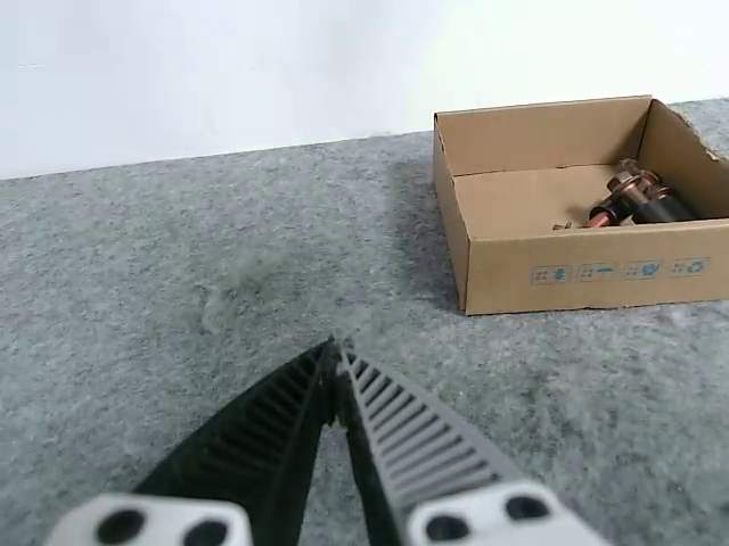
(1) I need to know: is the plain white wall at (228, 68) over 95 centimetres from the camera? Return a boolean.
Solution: False
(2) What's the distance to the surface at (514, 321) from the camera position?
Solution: 27.2 centimetres
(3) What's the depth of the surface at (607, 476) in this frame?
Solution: 20.5 centimetres
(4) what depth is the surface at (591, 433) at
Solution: 21.9 centimetres
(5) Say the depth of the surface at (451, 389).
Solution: 24.2 centimetres
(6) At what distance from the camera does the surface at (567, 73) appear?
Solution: 43.3 centimetres
